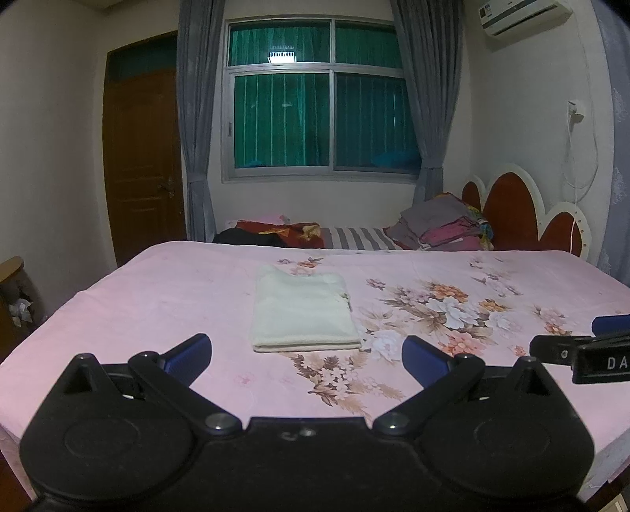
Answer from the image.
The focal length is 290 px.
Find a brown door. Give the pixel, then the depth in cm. (144, 157), 197 centimetres
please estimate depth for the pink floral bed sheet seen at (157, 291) About 61 centimetres.
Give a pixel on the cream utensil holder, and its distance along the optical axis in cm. No cream utensil holder in this image.
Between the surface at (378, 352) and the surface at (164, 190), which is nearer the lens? The surface at (378, 352).
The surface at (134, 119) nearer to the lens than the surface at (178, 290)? No.
